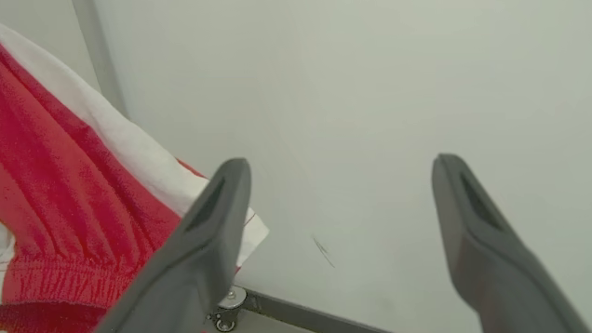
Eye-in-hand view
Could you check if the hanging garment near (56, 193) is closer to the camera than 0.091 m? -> Nope.
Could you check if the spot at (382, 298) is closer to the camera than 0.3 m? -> Nope.
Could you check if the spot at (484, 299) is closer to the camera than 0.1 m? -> Yep.
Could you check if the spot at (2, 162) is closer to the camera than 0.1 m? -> Nope.
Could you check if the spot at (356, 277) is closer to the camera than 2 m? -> Yep.
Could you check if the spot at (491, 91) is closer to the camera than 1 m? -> Yep.
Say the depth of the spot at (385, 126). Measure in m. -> 0.551 m.
